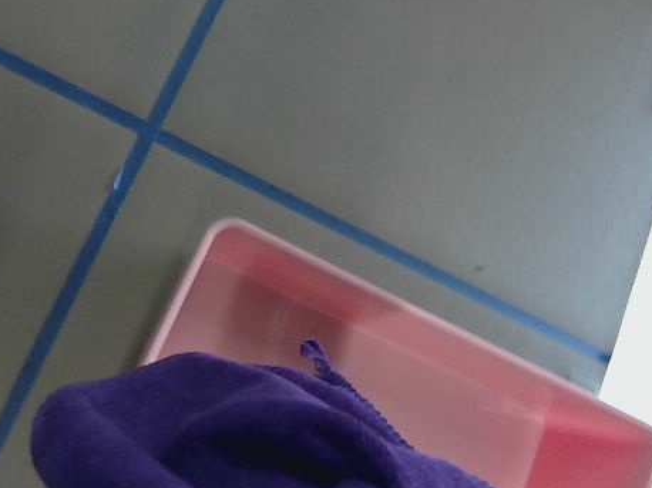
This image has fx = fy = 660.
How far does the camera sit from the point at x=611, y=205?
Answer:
55.4 centimeters
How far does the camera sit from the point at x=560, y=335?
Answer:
52.6 centimeters
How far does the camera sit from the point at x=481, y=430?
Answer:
48.8 centimeters
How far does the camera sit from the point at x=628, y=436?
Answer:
43.7 centimeters
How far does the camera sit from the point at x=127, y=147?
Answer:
41.9 centimeters
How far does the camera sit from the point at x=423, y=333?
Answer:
40.5 centimeters
